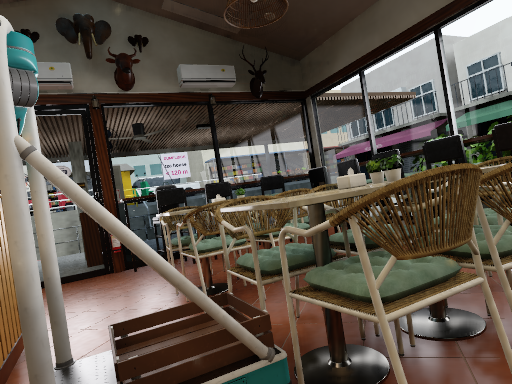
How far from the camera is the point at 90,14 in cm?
511.6

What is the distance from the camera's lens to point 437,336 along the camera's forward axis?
1.607 metres

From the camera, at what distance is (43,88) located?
4.735 m

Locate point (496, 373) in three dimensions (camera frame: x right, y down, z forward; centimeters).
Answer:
(88.6, 66.9, 128.8)

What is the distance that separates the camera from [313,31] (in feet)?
18.549

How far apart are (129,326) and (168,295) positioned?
1842 mm

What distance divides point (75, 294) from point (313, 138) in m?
4.618

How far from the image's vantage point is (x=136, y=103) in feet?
17.373

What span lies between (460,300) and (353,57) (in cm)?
431.0

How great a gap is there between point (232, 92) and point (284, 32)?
4.220 feet

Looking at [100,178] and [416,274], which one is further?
[100,178]

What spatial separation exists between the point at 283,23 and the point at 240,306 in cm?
512.6

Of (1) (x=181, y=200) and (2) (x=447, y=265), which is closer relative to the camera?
(2) (x=447, y=265)

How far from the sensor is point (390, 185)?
88.6cm

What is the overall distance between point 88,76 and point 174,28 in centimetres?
158.5

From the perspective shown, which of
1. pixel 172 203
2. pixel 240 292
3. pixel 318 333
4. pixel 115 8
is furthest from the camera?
pixel 115 8

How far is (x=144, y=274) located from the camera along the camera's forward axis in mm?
4491

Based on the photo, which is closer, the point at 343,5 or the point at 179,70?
the point at 343,5

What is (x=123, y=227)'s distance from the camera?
1005 mm

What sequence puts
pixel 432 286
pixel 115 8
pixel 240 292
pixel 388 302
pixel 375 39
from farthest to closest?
pixel 115 8
pixel 375 39
pixel 240 292
pixel 432 286
pixel 388 302

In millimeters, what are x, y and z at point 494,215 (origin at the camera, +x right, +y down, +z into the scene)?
(1281, 126, 1879)

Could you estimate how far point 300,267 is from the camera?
1.612m

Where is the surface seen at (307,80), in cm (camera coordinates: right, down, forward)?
(95.7, -207.1, 649.7)
